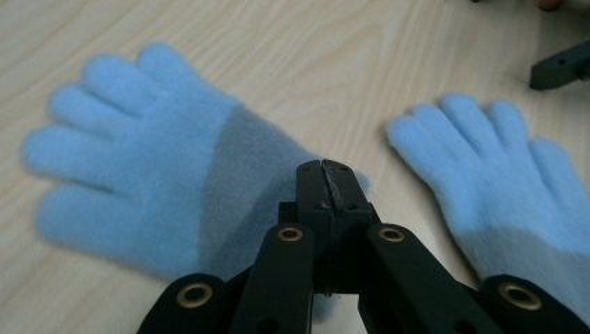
Query: What's nearer the camera in this picture, point [256, 199] or point [322, 224]?
Result: Point [322, 224] sits closer.
Query: Tell me the distance from the viewpoint to point [272, 235].
Result: 7.1 centimetres or so.
Query: how far away is point [84, 216] from the camera in this shot
Result: That's 11.1 centimetres.
Query: What's the z-distance of point [14, 53] from the camera?
Result: The camera is 13.8 centimetres from point [14, 53].
